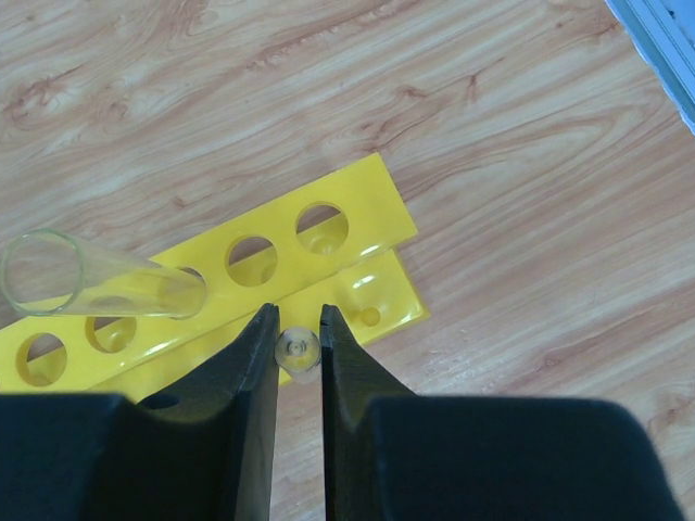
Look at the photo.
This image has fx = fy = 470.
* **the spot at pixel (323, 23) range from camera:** 301mm
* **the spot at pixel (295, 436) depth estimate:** 267mm
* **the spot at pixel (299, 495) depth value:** 263mm
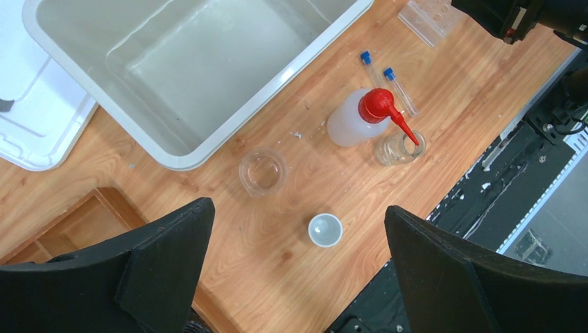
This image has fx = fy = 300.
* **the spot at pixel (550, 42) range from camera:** 493mm
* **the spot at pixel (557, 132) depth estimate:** 477mm
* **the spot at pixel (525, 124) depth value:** 480mm
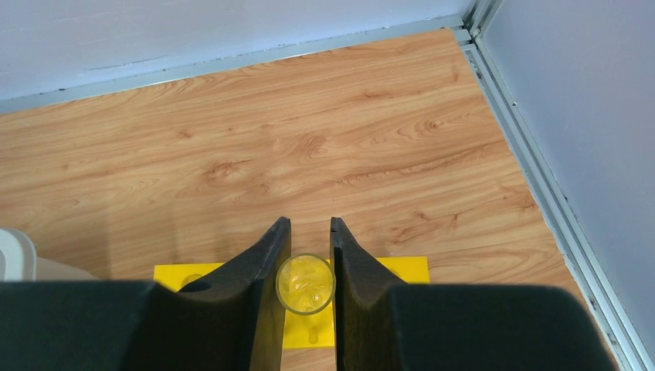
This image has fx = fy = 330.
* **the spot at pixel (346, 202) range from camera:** 392mm
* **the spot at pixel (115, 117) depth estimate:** 431mm
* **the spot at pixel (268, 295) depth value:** 96mm
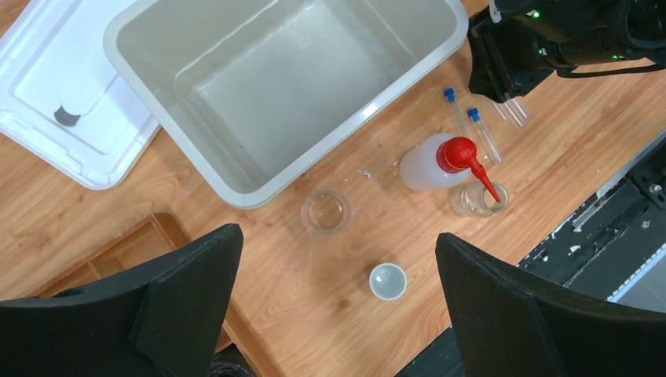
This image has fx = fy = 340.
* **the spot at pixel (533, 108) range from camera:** 471mm
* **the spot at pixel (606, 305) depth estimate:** 73mm
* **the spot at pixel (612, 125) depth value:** 476mm
